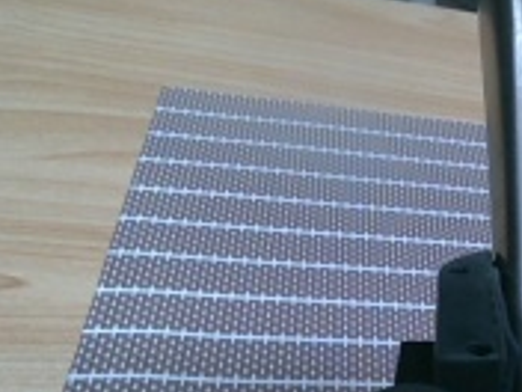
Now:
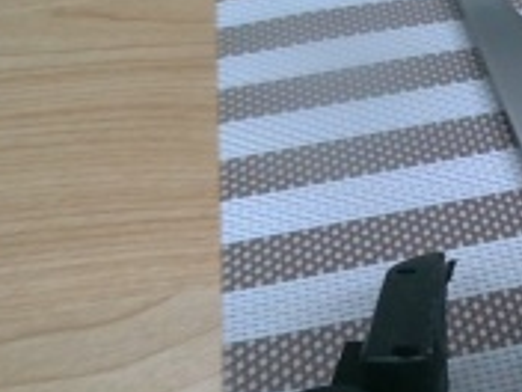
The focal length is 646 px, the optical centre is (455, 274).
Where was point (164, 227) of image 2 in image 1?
out of view
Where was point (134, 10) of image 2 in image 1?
out of view
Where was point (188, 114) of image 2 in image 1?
out of view
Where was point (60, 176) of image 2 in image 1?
out of view
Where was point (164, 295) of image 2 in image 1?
out of view
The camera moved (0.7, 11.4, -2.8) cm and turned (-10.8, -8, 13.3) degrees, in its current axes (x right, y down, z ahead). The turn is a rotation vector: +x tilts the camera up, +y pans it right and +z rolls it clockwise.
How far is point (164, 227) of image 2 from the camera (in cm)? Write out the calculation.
In image 1: out of view, so can't triangulate
Depth ≈ 13.3 cm
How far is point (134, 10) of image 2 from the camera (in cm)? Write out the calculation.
In image 1: out of view, so can't triangulate
Depth ≈ 16.9 cm
